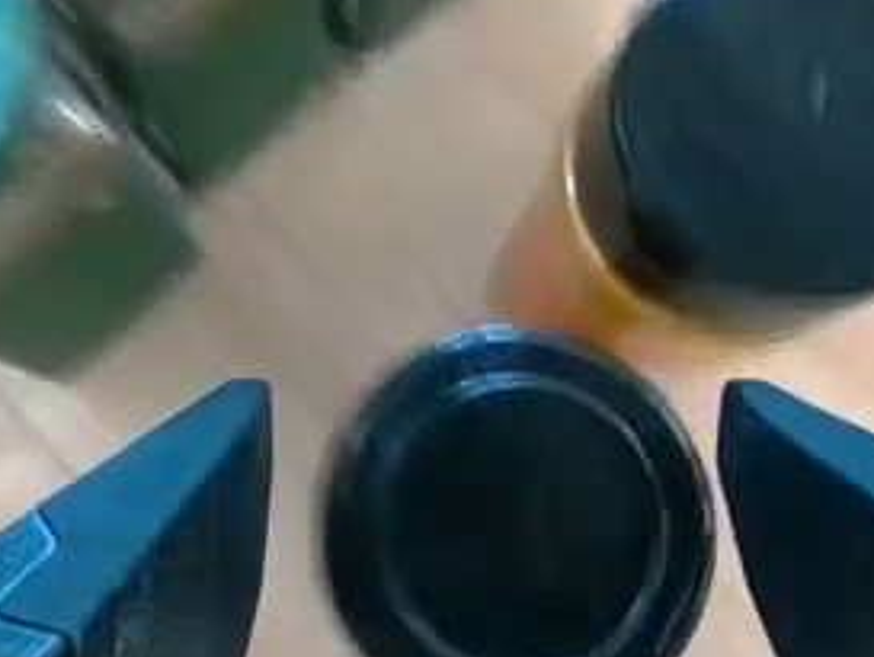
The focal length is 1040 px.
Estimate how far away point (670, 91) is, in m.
0.116
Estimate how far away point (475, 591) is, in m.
0.110
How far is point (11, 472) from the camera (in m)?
0.255
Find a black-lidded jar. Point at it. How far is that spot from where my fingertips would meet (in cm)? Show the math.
Where the fingertips would meet: at (500, 419), depth ≈ 10.9 cm
Black-lidded jar: at (520, 527), depth ≈ 11.2 cm
Ahead = object depth - fingertip depth = 11.2 - 10.9 = 0.3 cm
Right of the fingertips ≈ 0.2 cm
Down from the fingertips ≈ 1.2 cm
Distance = sqrt(ahead^2 + right^2 + down^2) = sqrt(0.3^2 + 0.2^2 + 1.2^2) = 1.3 cm
